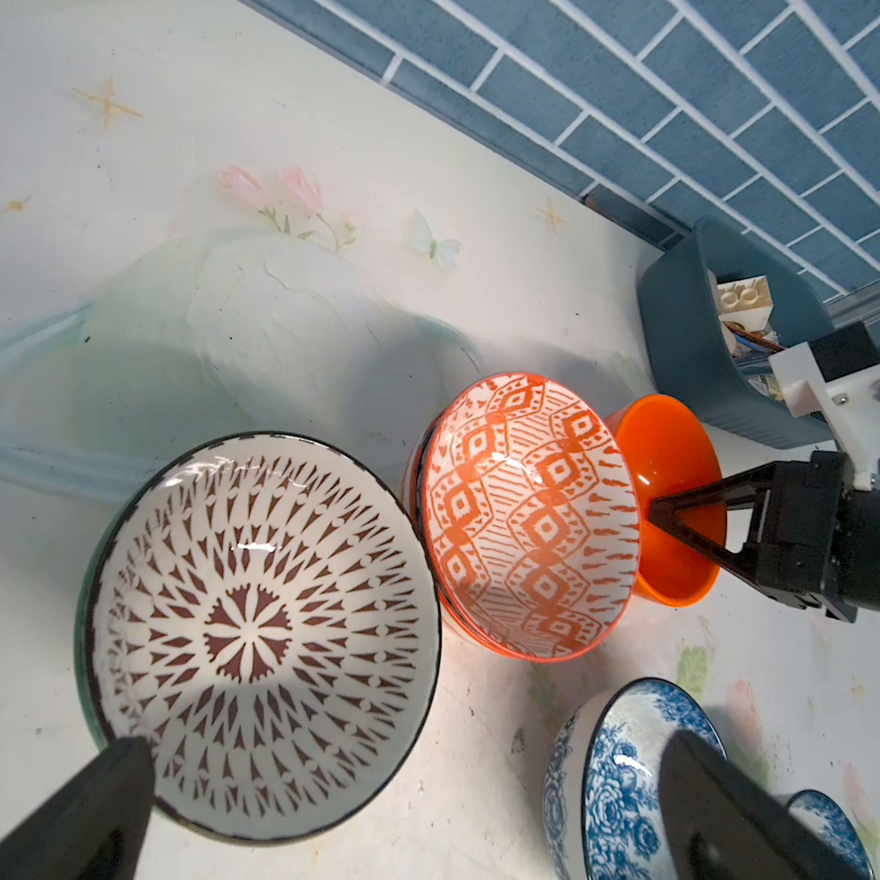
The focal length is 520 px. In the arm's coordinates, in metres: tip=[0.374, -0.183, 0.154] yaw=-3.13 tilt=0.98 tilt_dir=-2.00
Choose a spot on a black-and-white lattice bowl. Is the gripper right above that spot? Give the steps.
Black-and-white lattice bowl: at (262, 631)
Where the gripper would land: (228, 707)
Gap right in the picture ≈ 0.012 m
Gap up in the picture ≈ 0.025 m
Picture right, in the arm's axes = (cos(yaw), sin(yaw)) = (cos(-3.13), sin(-3.13)) = (-1.000, -0.012)
Picture up, in the arm's axes = (-sin(yaw), cos(yaw)) = (0.012, -1.000)
Move = gap right × picture right + gap up × picture up = 0.012 × (-1.000, -0.012) + 0.025 × (0.012, -1.000) = (-0.012, -0.025) m
Goal = tip + move = (0.374, -0.183) + (-0.012, -0.025) = (0.362, -0.208) m
Length of the move = √((-0.012)² + (-0.025)²) = 0.028 m
Lined up (within 0.02 m)? 0.028 ≥ 0.02, so no
